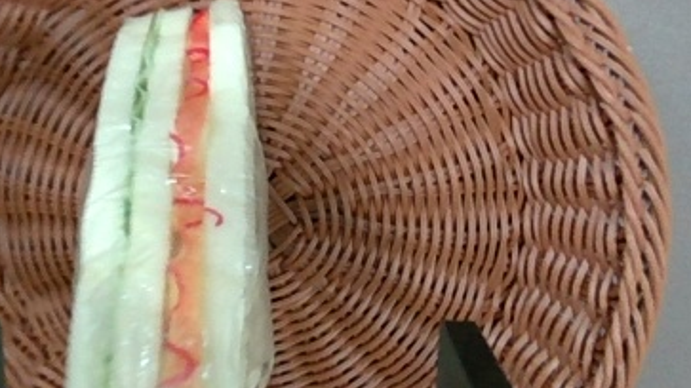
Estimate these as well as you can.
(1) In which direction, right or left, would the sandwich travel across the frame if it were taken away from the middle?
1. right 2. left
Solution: 2
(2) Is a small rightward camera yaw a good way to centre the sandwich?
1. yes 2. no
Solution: 2
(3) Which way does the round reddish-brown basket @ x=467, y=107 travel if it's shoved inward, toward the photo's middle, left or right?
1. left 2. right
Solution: 1
